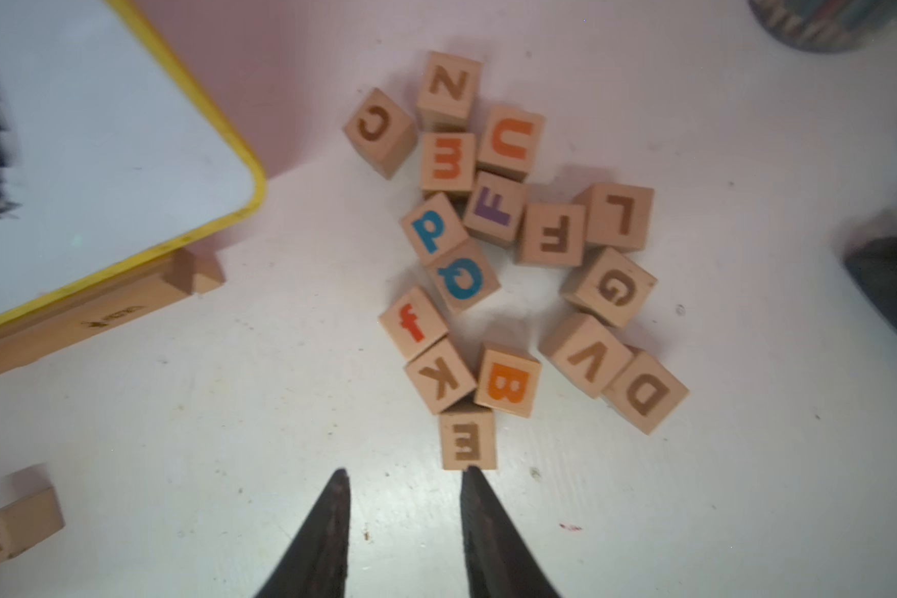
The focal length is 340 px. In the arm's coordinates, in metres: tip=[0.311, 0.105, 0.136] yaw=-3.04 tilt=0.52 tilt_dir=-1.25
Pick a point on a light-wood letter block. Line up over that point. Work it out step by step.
Light-wood letter block: at (437, 371)
Going straight down, the gripper lands at: (435, 396)
Offset right in the picture: about 0.001 m
Offset up in the picture: about 0.013 m
Picture right, in the arm's axes = (cos(yaw), sin(yaw)) = (cos(-3.04), sin(-3.04)) = (-0.995, -0.101)
Picture up, in the arm's axes = (-sin(yaw), cos(yaw)) = (0.101, -0.995)
Move = offset right * picture right + offset up * picture up = 0.001 * (-0.995, -0.101) + 0.013 * (0.101, -0.995) = (0.000, -0.013) m
New position = tip + move = (0.311, 0.105) + (0.000, -0.013) = (0.311, 0.092) m
Distance to move = sqrt(0.000^2 + (-0.013)^2) = 0.013 m
Lined up before the move (within 0.02 m)? 0.013 < 0.02, so yes
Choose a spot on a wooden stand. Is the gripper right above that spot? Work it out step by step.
Wooden stand: at (151, 286)
Going straight down, the gripper lands at: (435, 396)
Offset right in the picture: about -0.149 m
Offset up in the picture: about 0.056 m
Picture right, in the arm's axes = (cos(yaw), sin(yaw)) = (cos(-3.04), sin(-3.04)) = (-0.995, -0.101)
Picture up, in the arm's axes = (-sin(yaw), cos(yaw)) = (0.101, -0.995)
Move = offset right * picture right + offset up * picture up = -0.149 * (-0.995, -0.101) + 0.056 * (0.101, -0.995) = (0.154, -0.041) m
New position = tip + move = (0.311, 0.105) + (0.154, -0.041) = (0.465, 0.064) m
Distance to move = sqrt(0.154^2 + (-0.041)^2) = 0.159 m
Lined up (within 0.02 m)? 0.159 >= 0.02, so no
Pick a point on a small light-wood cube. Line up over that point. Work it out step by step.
Small light-wood cube: at (379, 129)
Going straight down, the gripper lands at: (435, 396)
Offset right in the picture: about -0.032 m
Offset up in the picture: about 0.142 m
Picture right, in the arm's axes = (cos(yaw), sin(yaw)) = (cos(-3.04), sin(-3.04)) = (-0.995, -0.101)
Picture up, in the arm's axes = (-sin(yaw), cos(yaw)) = (0.101, -0.995)
Move = offset right * picture right + offset up * picture up = -0.032 * (-0.995, -0.101) + 0.142 * (0.101, -0.995) = (0.046, -0.138) m
New position = tip + move = (0.311, 0.105) + (0.046, -0.138) = (0.357, -0.033) m
Distance to move = sqrt(0.046^2 + (-0.138)^2) = 0.145 m
Lined up before the move (within 0.02 m)? 0.145 >= 0.02, so no
